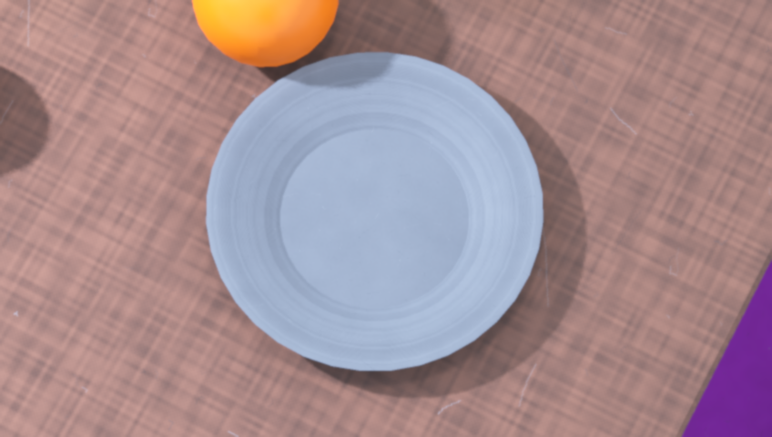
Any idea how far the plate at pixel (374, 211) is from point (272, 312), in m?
~0.08 m

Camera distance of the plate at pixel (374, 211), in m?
~1.51 m

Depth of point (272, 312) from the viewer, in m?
~1.48 m

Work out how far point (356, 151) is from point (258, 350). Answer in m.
~0.12 m

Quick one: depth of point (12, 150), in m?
~1.53 m

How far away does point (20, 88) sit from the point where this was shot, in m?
~1.54 m

